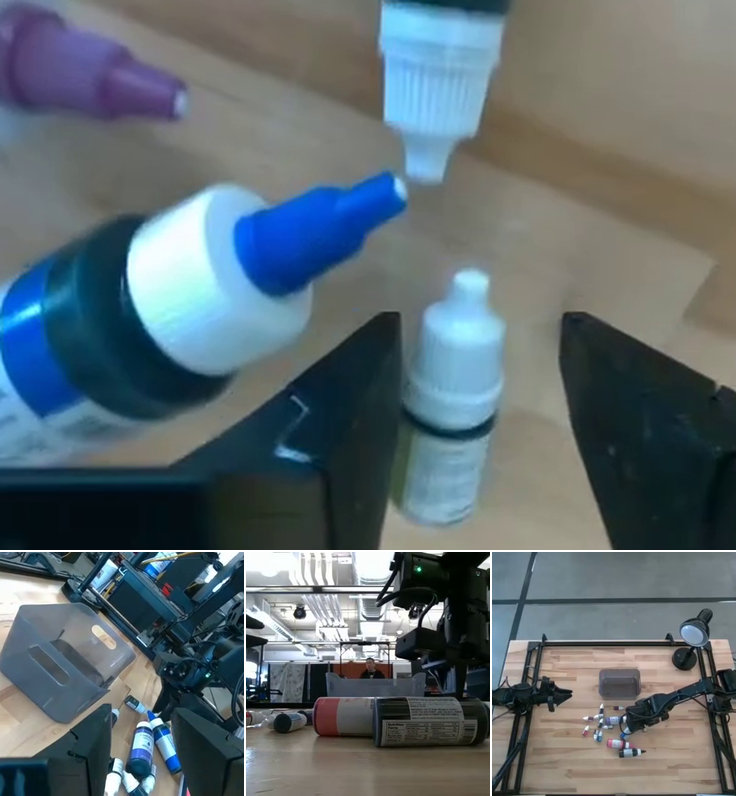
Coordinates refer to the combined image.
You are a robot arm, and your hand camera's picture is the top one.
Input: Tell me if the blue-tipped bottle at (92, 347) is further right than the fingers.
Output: No.
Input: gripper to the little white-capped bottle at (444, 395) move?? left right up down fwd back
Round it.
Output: 1 cm left, then 0 cm down, then 1 cm back.
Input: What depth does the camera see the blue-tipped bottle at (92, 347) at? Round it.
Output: 8 cm.
